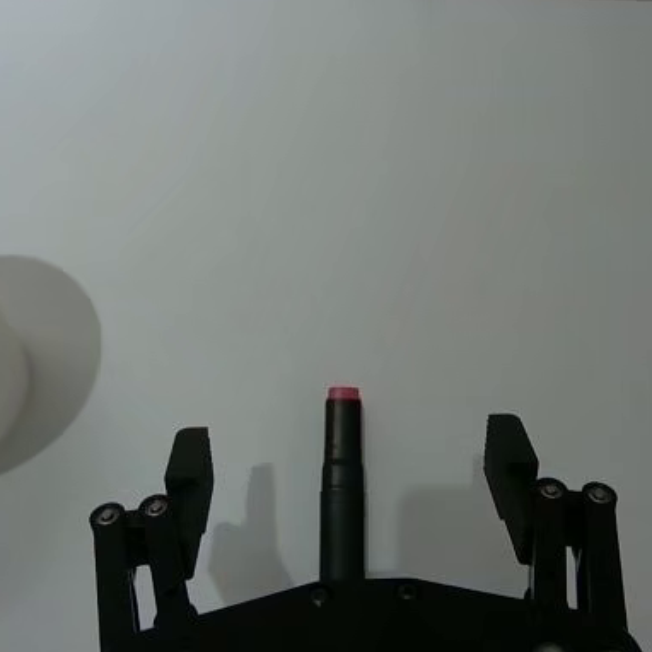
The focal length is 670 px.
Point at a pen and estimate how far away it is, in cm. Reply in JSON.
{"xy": [337, 492], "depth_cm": 27.2}
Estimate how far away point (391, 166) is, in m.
0.38
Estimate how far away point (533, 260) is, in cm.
35.2
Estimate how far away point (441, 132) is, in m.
0.39
